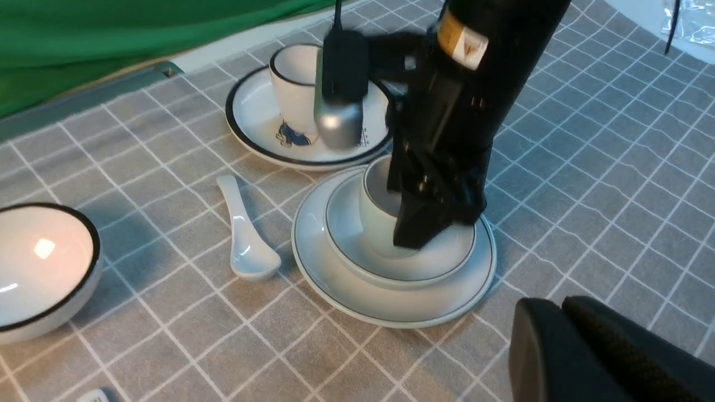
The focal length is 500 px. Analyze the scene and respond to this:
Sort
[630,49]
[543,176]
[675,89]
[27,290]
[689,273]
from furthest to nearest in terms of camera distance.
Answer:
[630,49] > [675,89] > [543,176] > [689,273] > [27,290]

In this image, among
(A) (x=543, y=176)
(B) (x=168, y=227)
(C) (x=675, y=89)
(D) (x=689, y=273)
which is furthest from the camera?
(C) (x=675, y=89)

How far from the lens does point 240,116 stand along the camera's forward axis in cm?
54.0

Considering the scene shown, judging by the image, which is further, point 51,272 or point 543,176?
point 543,176

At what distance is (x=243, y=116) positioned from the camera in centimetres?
54.3

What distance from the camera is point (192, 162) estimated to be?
505mm

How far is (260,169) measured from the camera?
510mm

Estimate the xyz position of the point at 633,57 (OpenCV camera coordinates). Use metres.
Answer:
(0.401, -0.220, 0.743)

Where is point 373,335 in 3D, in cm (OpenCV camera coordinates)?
(1.1, 10.2, 39.8)

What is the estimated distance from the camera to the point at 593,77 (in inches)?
27.37

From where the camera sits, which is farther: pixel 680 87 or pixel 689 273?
pixel 680 87

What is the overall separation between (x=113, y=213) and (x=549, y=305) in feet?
1.417

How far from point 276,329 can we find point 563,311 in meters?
0.318

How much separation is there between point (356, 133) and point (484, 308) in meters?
0.233

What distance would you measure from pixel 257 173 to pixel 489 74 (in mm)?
297

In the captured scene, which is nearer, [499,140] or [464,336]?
[464,336]

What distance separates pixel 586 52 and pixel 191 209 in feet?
1.977

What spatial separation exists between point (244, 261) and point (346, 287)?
0.089 metres

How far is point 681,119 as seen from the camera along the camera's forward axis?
2.131ft

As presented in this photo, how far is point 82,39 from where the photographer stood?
541mm

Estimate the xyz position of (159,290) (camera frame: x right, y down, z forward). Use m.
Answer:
(-0.161, 0.067, 0.407)

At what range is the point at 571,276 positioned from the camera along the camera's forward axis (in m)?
0.464

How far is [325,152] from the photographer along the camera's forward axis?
1.745 feet
